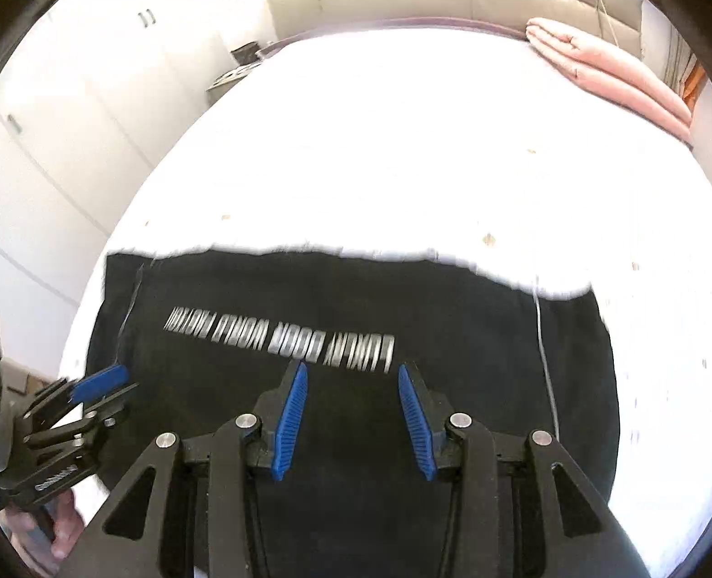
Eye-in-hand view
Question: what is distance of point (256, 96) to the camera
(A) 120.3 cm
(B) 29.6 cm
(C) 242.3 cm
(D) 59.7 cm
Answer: D

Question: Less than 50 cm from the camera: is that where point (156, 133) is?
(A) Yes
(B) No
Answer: B

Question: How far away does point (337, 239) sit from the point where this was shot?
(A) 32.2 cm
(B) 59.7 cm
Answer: A

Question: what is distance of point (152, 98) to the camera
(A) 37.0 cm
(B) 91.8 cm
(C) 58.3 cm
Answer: B

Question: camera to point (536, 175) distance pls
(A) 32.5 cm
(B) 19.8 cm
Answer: A

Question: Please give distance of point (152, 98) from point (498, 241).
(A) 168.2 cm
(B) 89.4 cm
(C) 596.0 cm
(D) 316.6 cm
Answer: A

